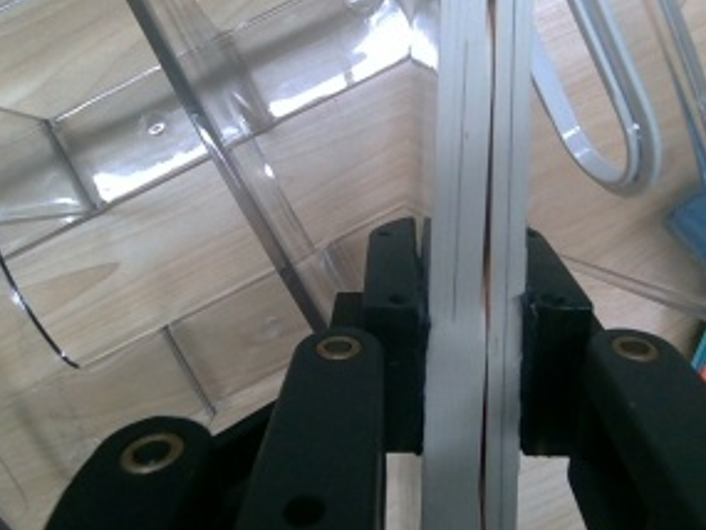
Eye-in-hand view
- deeper of the spot at pixel (221, 385) and the spot at pixel (595, 459): spot at pixel (221, 385)
- deeper of the spot at pixel (432, 300) and the spot at pixel (50, 162): spot at pixel (50, 162)
- the spot at pixel (68, 392) depth estimate (centimetres): 25
- the spot at pixel (590, 26) depth from viewpoint (centimetres): 10
- the spot at pixel (523, 528) camera distance (centimetres): 26
- straight-line distance the spot at pixel (68, 392) to the spot at pixel (221, 385) (centimetres): 7
- 3D dist the spot at pixel (590, 26) to the spot at pixel (50, 162) (centimetres): 22
- the spot at pixel (595, 459) ↔ the spot at pixel (523, 528) distance (centimetres): 22
